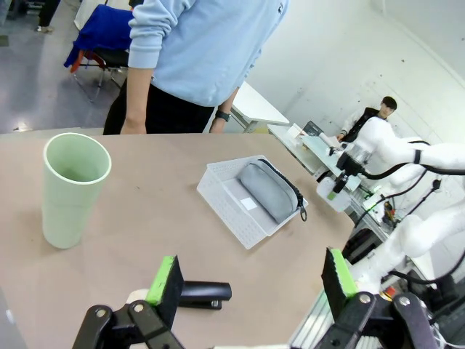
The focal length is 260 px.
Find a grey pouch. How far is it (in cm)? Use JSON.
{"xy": [272, 189], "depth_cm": 72.3}
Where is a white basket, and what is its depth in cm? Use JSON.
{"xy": [220, 187], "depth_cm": 58.0}
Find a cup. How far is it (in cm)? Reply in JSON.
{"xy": [76, 160], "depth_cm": 31.6}
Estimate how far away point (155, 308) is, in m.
0.094
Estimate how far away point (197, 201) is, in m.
0.602
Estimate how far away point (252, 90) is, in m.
1.763
